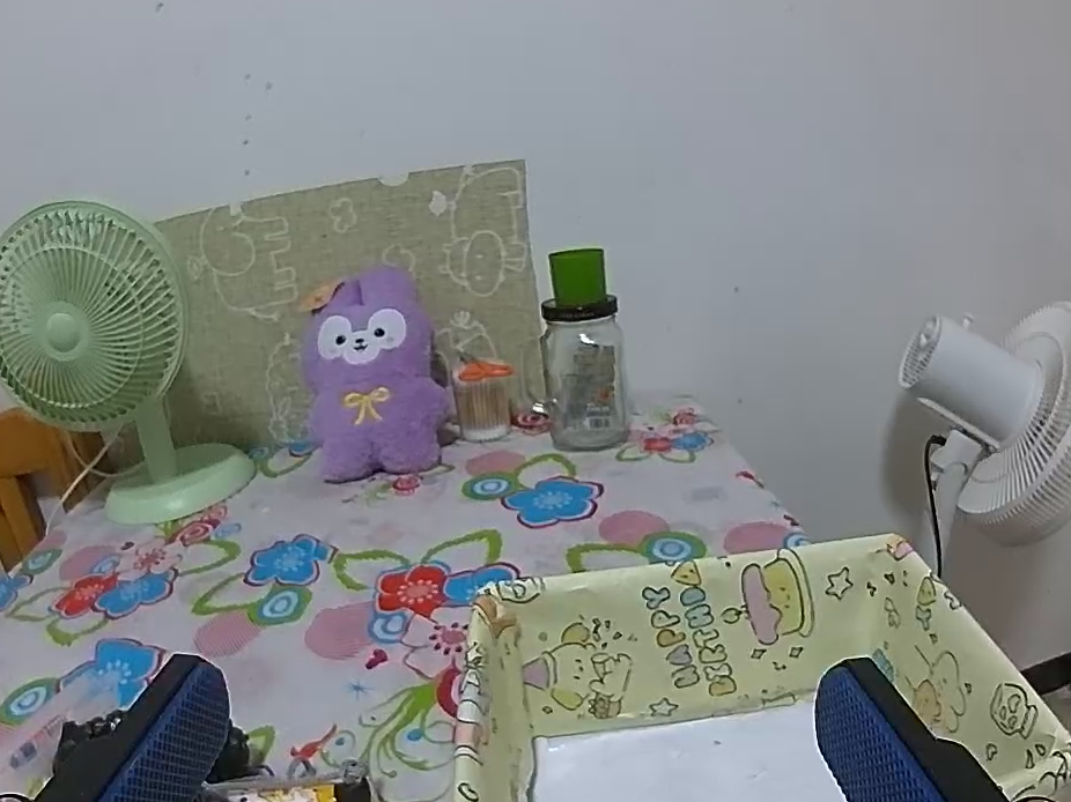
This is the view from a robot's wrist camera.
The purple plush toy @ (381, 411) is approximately 124 mm in width.
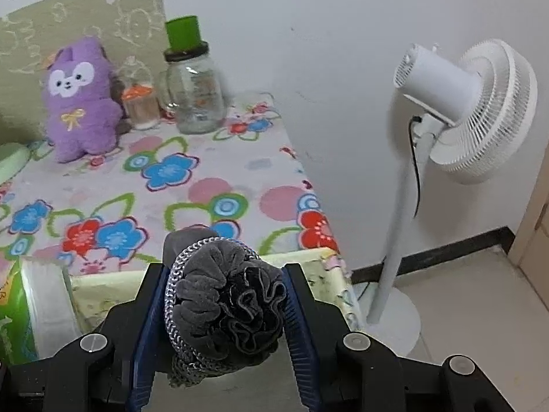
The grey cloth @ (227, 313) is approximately 33 mm in width.
